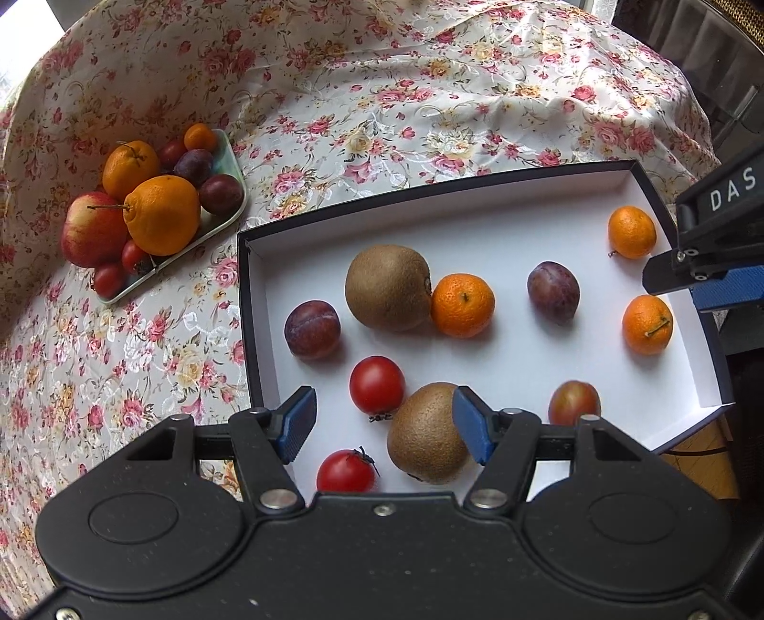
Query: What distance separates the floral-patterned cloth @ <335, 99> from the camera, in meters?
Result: Somewhere near 0.330 m.
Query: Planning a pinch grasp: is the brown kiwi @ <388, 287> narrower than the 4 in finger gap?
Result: Yes
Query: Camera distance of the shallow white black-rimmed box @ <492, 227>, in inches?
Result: That's 10.1 in.
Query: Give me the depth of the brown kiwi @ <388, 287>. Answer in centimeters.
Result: That's 20.4 cm.
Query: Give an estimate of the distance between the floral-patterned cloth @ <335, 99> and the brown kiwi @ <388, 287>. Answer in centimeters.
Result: roughly 25.2 cm
